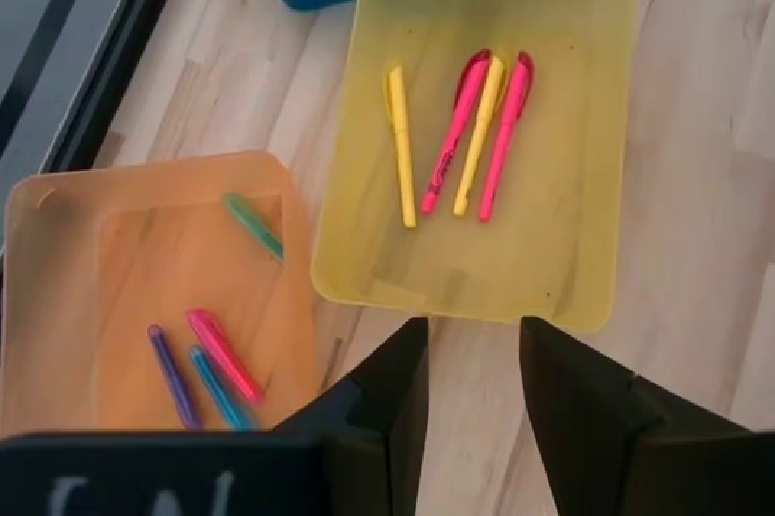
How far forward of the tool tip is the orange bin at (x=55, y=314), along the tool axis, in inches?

8.0

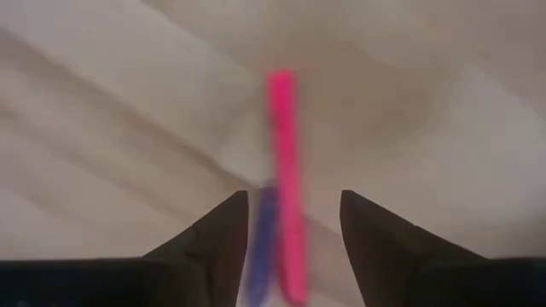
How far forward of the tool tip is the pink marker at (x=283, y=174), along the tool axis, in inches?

1.0

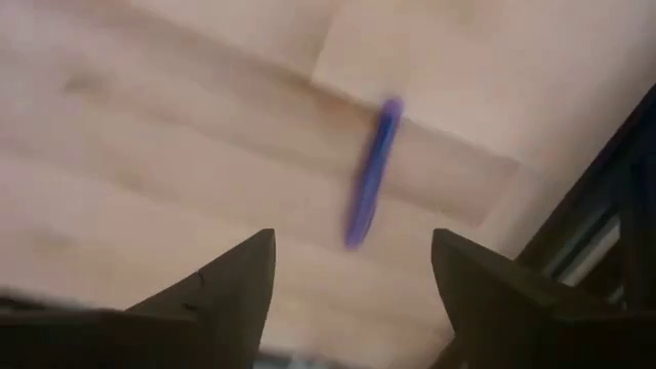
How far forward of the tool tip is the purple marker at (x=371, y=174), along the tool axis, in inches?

3.4

